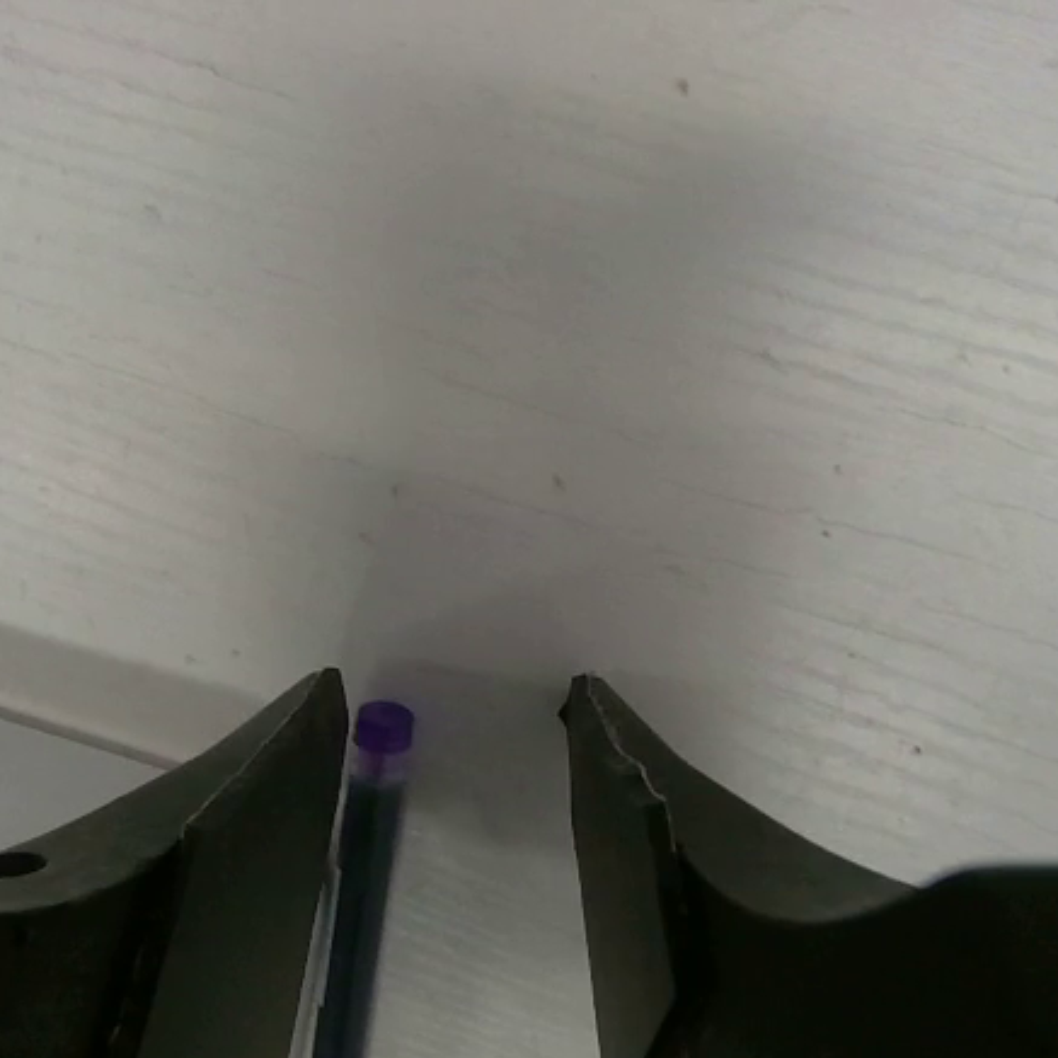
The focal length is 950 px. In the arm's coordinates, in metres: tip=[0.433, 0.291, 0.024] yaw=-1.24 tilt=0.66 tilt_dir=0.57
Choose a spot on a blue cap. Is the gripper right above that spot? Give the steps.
Blue cap: at (383, 727)
Spot straight below the gripper: (459, 693)
Gap right in the picture: about -0.011 m
Gap up in the picture: about -0.006 m
Picture right, in the arm's axes = (cos(yaw), sin(yaw)) = (cos(-1.24), sin(-1.24)) = (0.325, -0.946)
Picture up, in the arm's axes = (-sin(yaw), cos(yaw)) = (0.946, 0.325)
Move = gap right * picture right + gap up * picture up = -0.011 * (0.325, -0.946) + (-0.006) * (0.946, 0.325) = (-0.009, 0.008) m
New position = tip + move = (0.433, 0.291) + (-0.009, 0.008) = (0.424, 0.299) m
Distance to move = sqrt((-0.009)^2 + 0.008^2) = 0.012 m
Lined up (within 0.02 m)? 0.012 < 0.02, so yes
